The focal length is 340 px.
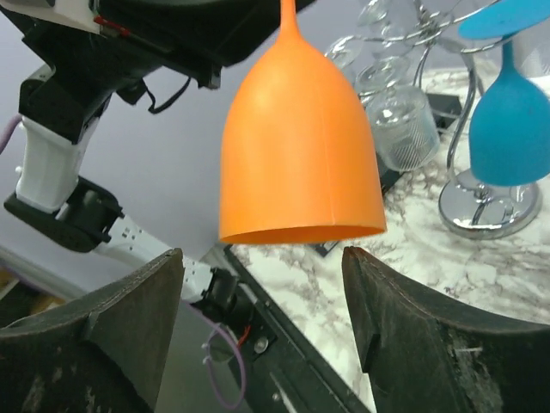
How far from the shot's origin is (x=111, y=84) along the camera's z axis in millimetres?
289

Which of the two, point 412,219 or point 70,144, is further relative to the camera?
point 412,219

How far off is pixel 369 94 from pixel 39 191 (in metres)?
0.41

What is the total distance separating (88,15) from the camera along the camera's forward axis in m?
0.20

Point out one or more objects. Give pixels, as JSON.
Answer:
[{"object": "blue glass", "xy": [507, 129]}]

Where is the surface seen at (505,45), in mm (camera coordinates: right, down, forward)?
(204, -146, 297)

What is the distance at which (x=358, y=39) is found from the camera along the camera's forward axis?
42.6 cm

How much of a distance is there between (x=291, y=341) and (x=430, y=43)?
0.51 m

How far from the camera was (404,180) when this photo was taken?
2.299 feet

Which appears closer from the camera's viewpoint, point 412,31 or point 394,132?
point 394,132

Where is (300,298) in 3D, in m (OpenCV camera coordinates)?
(0.045, 0.176, 0.666)

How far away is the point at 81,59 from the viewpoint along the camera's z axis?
0.891ft

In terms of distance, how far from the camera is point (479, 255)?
0.51m

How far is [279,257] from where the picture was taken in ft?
2.53

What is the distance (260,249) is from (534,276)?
543 mm

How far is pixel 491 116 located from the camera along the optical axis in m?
0.34

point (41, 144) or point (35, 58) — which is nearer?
point (41, 144)

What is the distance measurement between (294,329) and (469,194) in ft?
1.28
